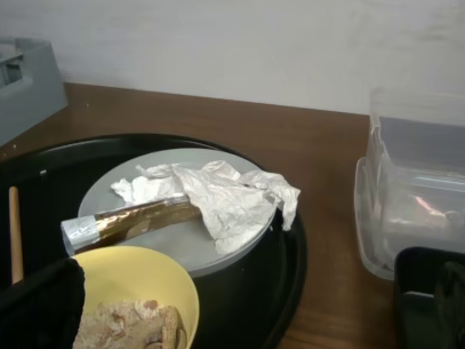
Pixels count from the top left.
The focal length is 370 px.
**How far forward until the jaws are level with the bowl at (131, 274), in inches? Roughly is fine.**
5 in.

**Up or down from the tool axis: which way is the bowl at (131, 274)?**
Down.

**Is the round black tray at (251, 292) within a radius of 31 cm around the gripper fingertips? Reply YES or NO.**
YES.

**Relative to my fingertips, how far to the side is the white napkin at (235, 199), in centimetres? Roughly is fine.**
Left 2 cm.

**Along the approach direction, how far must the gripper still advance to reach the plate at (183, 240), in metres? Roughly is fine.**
0.20 m.

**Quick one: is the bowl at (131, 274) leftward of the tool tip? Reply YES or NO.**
YES.

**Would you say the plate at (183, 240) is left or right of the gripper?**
Left.

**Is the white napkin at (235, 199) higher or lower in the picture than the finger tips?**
Higher.

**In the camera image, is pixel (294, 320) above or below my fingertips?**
Below.

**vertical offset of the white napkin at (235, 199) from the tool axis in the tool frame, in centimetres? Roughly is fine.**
Down 11 cm.

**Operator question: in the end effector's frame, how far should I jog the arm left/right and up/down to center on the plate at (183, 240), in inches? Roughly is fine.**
Left 3 in; down 6 in.

